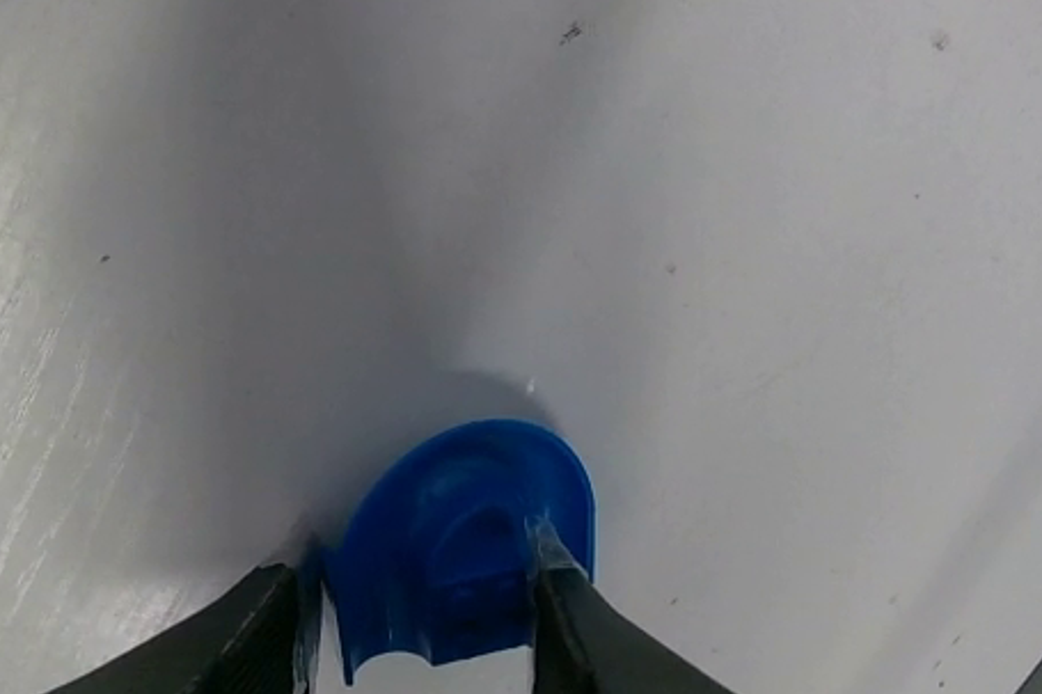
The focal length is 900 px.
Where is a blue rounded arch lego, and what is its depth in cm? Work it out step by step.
Location: (459, 541)
Edge pixels: (439, 436), (482, 654)
Size in pixels = √((482 - 439)² + (654 - 436)²) = 222 px
Physical size ≈ 3.9 cm
Distance = focal length · physical size / size in pixels = 900 · 3.9 / 222 = 15.8 cm
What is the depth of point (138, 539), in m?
0.14
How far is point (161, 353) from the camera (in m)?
0.13
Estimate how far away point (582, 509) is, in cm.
16.2
